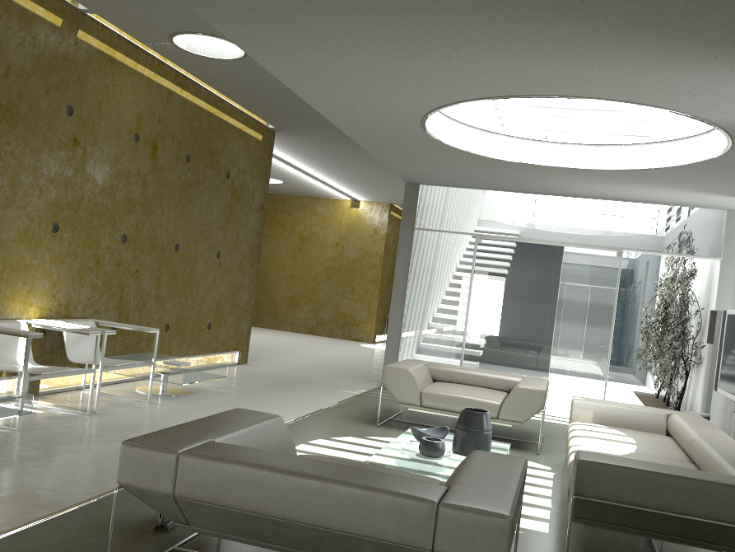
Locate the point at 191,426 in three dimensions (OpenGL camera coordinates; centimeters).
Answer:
(-76, -64, -313)

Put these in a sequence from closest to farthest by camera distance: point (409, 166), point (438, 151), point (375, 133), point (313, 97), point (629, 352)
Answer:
point (313, 97) < point (375, 133) < point (438, 151) < point (409, 166) < point (629, 352)

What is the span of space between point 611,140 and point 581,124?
60cm

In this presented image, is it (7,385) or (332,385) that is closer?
(7,385)

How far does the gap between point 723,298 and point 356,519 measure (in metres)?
7.36

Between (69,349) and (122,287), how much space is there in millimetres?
1201

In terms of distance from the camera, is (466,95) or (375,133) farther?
(375,133)

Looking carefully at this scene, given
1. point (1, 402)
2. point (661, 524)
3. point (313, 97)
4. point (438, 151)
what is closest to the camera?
point (661, 524)

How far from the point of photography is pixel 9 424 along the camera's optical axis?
5150 millimetres

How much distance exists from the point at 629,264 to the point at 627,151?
816 centimetres

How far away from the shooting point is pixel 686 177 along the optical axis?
706 centimetres

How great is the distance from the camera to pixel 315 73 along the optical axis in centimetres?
513

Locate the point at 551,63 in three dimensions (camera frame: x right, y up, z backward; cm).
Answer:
(109, 125, -430)

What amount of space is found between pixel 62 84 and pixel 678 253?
6874mm

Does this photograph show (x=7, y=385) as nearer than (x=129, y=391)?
Yes

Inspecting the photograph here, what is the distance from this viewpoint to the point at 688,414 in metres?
5.71

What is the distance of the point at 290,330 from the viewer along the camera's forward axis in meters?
17.5

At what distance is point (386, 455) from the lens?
186 inches

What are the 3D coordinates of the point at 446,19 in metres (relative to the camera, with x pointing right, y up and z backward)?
(0.41, 1.34, -3.83)

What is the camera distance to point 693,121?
6092 millimetres

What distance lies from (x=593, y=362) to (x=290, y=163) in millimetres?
6627

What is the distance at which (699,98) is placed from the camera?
4.60m

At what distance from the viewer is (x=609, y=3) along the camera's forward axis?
339 centimetres
